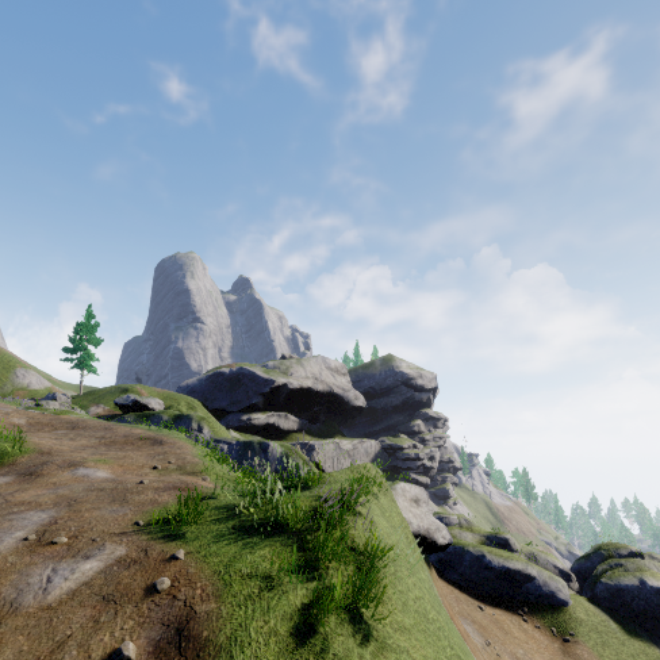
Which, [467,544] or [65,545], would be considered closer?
[65,545]

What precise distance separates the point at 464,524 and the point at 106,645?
24049 millimetres

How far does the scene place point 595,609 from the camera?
2120 cm

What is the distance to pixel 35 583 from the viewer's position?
5.95 m

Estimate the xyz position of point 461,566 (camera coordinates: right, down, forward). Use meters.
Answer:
(6.72, 12.31, 21.78)

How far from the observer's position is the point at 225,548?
711 cm

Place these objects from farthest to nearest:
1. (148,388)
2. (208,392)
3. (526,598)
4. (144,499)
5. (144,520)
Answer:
(208,392) → (148,388) → (526,598) → (144,499) → (144,520)

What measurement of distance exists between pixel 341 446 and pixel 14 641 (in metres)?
55.3

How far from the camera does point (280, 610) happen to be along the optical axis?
229 inches

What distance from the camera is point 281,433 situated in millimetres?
57597

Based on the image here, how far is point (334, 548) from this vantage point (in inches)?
297

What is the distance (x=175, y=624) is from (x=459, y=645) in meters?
6.54

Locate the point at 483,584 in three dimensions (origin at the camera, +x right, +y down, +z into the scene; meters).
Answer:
(7.61, 12.91, 21.16)

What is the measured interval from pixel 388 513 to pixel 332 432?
175ft

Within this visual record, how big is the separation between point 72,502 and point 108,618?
5106mm

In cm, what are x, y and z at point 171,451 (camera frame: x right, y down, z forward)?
(-675, 527, 1761)

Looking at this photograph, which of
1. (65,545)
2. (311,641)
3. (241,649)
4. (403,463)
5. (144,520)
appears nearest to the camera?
(241,649)

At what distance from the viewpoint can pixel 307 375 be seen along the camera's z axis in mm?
60968

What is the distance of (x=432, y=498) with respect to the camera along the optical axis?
7209 centimetres

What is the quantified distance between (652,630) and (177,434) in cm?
2598

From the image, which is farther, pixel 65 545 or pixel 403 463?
pixel 403 463

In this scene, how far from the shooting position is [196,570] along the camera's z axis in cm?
638

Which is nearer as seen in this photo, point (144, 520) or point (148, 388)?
point (144, 520)
